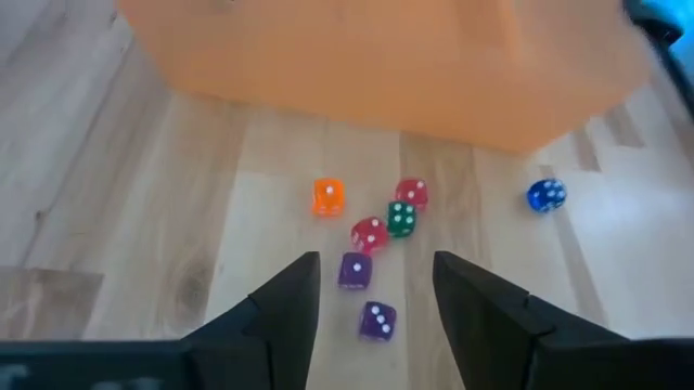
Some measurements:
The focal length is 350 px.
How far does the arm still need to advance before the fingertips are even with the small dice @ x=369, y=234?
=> 0.05 m.
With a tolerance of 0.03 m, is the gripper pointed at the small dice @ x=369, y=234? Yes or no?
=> Yes.
